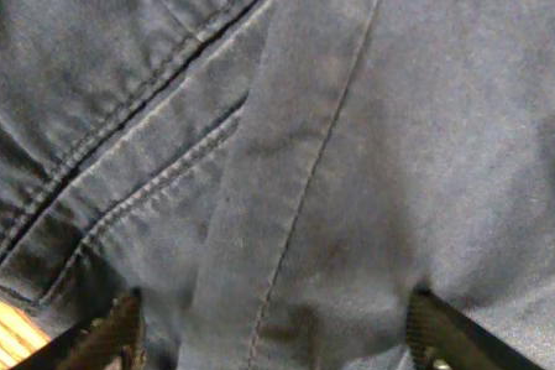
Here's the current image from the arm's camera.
How should I move — left/right, up/down — so the gripper aims at the dark garment seen at [272, 130]? In millimeters, please. Left 2 mm / up 44 mm.
